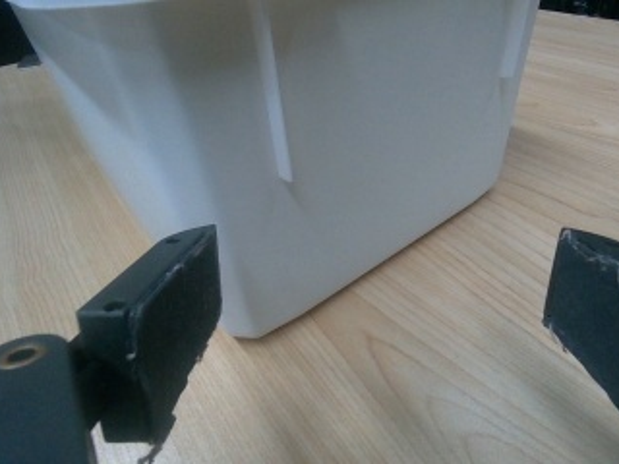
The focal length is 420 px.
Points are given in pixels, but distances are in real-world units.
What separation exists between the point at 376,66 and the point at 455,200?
0.301ft

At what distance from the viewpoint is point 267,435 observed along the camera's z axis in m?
0.132

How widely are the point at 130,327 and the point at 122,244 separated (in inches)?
6.69

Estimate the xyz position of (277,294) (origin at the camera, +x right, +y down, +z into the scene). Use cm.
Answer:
(-1.1, 2.2, 14.7)

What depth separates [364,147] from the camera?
13.6 centimetres

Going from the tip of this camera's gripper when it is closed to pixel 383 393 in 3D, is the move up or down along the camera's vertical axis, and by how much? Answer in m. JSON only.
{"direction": "down", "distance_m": 0.047}

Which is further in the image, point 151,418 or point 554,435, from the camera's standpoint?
point 554,435

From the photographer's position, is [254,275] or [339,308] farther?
[339,308]

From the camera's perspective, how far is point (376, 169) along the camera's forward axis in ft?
0.475

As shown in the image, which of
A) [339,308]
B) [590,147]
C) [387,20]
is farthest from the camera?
[590,147]

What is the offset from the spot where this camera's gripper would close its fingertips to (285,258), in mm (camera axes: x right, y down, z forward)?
(-25, 2, 28)

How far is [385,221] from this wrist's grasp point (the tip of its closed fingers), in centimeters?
5.6

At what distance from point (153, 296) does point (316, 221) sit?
7.8 centimetres

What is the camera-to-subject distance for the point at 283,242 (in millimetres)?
135

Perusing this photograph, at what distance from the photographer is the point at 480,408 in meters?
0.129

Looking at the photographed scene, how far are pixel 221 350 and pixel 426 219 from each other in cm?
10.1

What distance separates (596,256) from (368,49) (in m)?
0.079

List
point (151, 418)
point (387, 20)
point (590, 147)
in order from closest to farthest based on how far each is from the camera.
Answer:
1. point (151, 418)
2. point (387, 20)
3. point (590, 147)

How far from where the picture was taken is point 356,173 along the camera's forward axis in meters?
0.140

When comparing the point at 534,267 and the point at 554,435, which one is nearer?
the point at 554,435

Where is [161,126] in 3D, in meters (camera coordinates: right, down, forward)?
(-0.034, -0.024, 0.099)

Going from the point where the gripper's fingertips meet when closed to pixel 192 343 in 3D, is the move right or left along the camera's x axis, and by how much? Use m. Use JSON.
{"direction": "left", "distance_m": 0.040}

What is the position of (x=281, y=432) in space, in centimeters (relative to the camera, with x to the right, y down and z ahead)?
(-0.9, 6.3, 13.2)

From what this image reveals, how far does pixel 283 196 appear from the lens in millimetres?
125

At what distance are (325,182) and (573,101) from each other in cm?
25.5

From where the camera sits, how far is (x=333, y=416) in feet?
0.439

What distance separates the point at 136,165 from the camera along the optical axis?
5.02 inches
